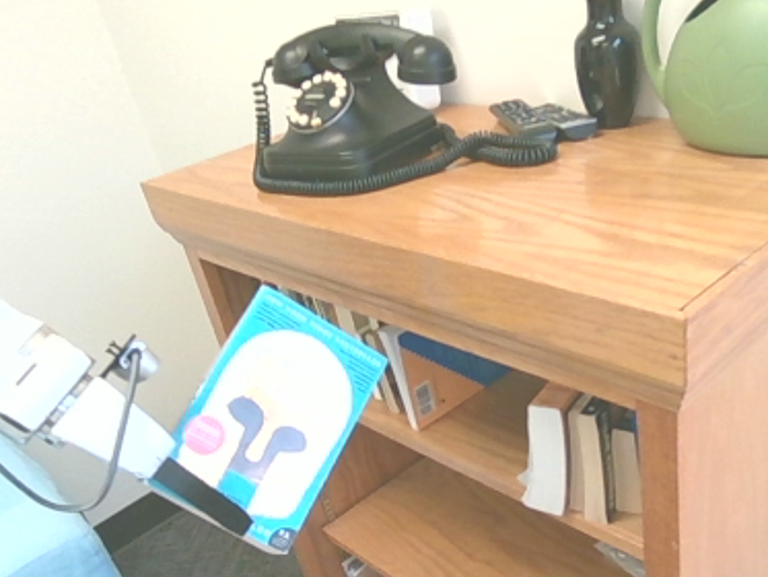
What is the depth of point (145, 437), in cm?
58.0
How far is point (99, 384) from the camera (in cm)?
57.6
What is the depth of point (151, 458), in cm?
58.2
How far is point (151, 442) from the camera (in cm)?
58.1
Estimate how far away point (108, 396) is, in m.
0.574
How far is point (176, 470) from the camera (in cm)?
65.7
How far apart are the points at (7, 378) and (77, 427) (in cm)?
7.7
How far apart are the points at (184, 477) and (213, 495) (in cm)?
3.0
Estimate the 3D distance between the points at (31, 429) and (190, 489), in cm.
13.9
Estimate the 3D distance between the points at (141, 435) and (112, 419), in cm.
2.2
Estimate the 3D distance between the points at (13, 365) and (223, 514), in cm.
19.7
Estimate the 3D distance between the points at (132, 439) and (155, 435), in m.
0.015
